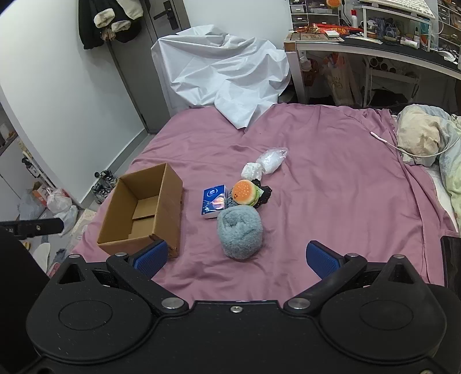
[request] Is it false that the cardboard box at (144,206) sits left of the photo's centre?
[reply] No.
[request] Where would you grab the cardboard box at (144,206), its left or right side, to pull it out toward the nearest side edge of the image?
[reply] Left.
